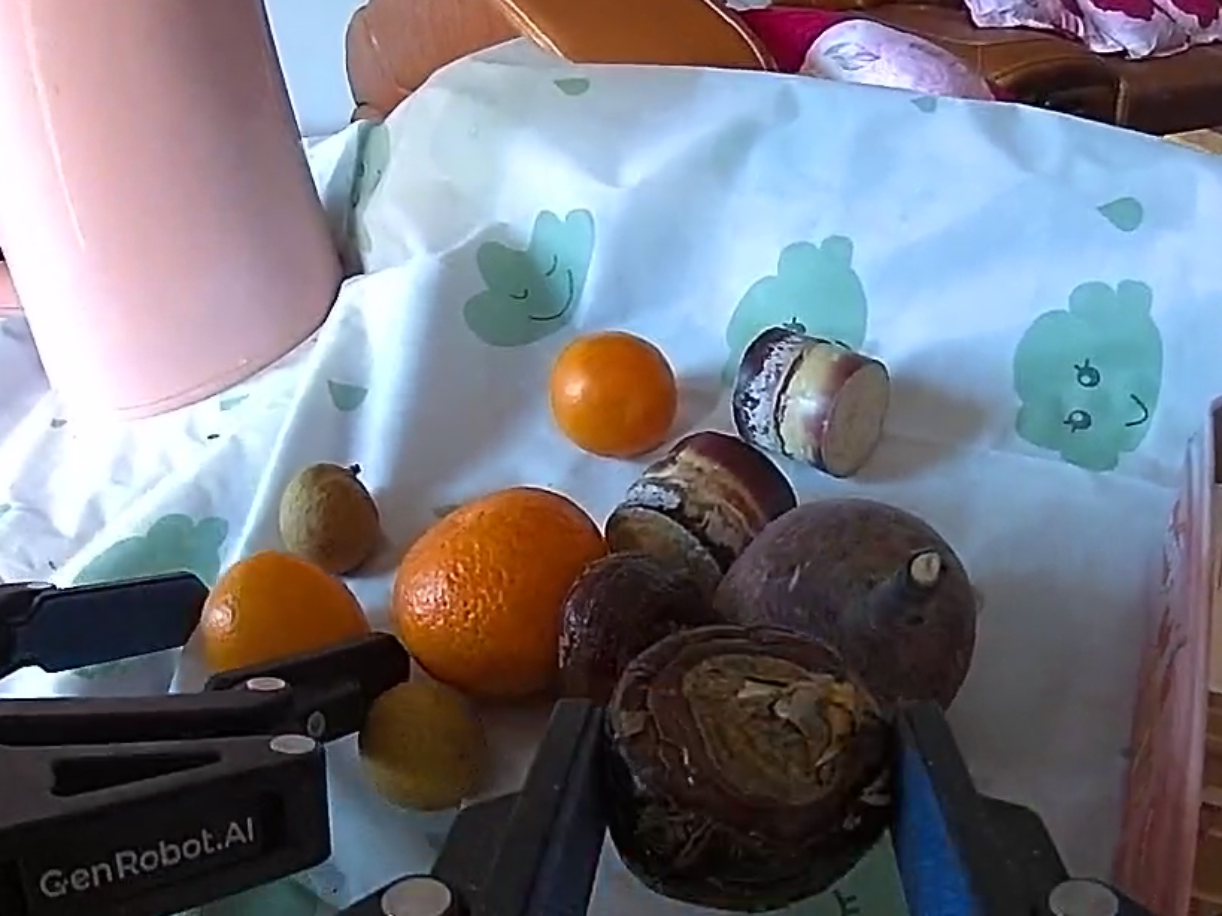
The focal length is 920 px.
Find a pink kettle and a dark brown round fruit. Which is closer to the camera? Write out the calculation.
Pink kettle: at (161, 233), depth ≈ 26.8 cm
Dark brown round fruit: at (749, 779), depth ≈ 10.6 cm
Compare the depths: 10.6 < 26.8
Closer to the camera: dark brown round fruit
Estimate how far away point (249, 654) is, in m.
0.167
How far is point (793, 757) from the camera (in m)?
0.107
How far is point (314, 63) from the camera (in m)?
1.879
